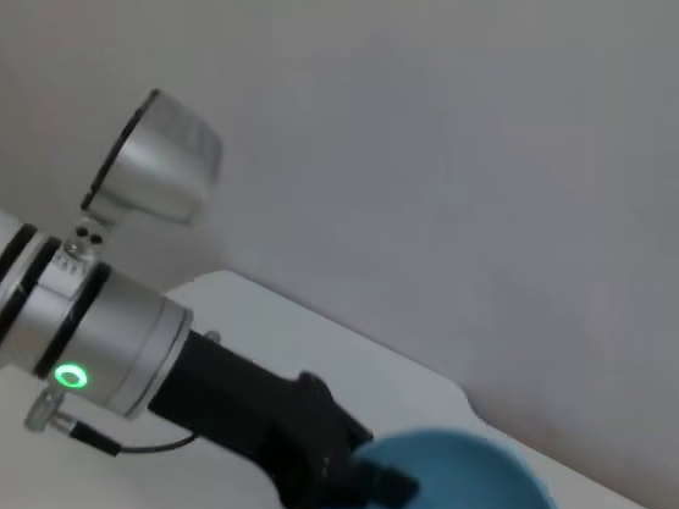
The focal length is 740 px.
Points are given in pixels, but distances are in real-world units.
Prompt: Could you work out the distance between point column 9, row 274 and point column 662, row 57? Roughly is fine. Use a full sentence.
Response: The direct distance between point column 9, row 274 and point column 662, row 57 works out to 321 mm.

Prompt: Tell me the depth offset from point column 642, row 27 to point column 465, row 39. Roughly is fine. Use a full sentence.
Response: Behind point column 642, row 27, at a greater camera distance, sits point column 465, row 39, by 87 mm.

Prompt: At what distance from the camera does point column 9, row 274 appear? Roughly is fine. Use a full sentence.
Response: Along the camera's viewing axis, point column 9, row 274 is 328 mm out.

Prompt: camera to point column 281, row 364 distance pls
Roughly is fine. Use a full sentence.
Response: The z-distance from the camera to point column 281, row 364 is 671 mm.

Prompt: Which is at less depth: point column 662, row 57 or point column 657, row 263? Use a full sentence.
Response: The nearer to the camera, of point column 662, row 57 and point column 657, row 263, is point column 662, row 57.

Prompt: What's the depth of point column 548, row 150 in this frame? Roughly is fine. Use a full sentence.
Response: The z-distance from the camera to point column 548, row 150 is 440 mm.

